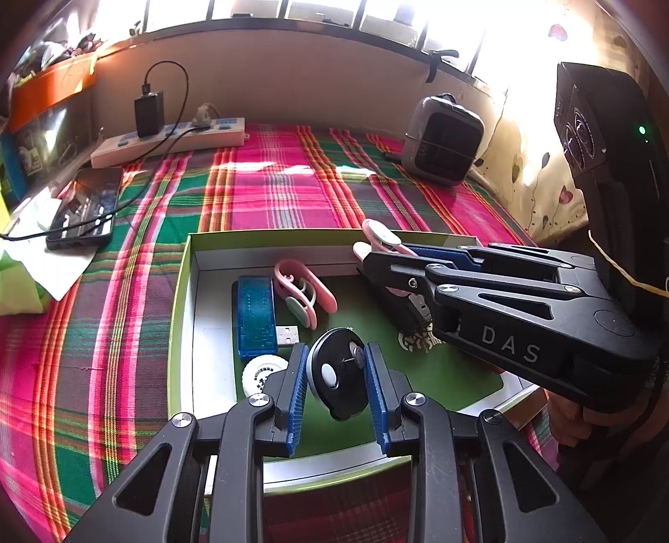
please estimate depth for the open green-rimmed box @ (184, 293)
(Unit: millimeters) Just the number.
129

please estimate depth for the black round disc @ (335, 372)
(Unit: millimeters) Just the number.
108

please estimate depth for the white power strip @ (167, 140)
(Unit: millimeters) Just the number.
264

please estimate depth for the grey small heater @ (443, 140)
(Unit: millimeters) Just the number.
309

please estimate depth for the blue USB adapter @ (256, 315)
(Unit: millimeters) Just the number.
141

